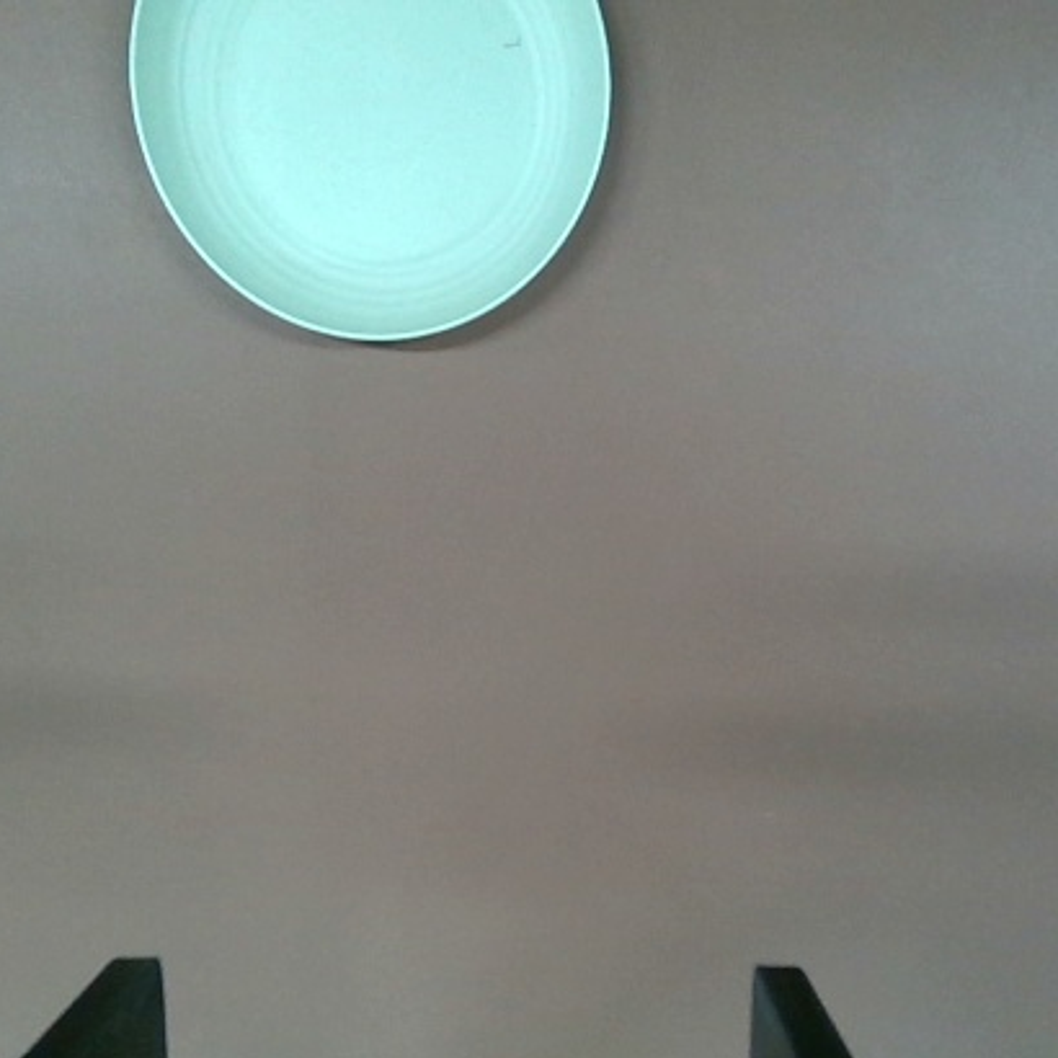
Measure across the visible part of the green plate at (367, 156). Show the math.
True size ≈ 22.0 cm
Edge pixels: (150, 171), (599, 171)
Size in the image = 599 - 150 = 449 px
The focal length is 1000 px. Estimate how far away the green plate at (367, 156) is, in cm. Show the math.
Distance = focal length × true size / size in the image = 1000 × 22.0 / 449 = 49.0 cm
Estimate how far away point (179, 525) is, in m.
0.552
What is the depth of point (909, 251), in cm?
51.0
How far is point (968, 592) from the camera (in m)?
0.559
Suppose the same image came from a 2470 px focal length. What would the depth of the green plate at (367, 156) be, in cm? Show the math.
Distance = focal length × true size / size in the image = 2470 × 22.0 / 449 = 121.0 cm
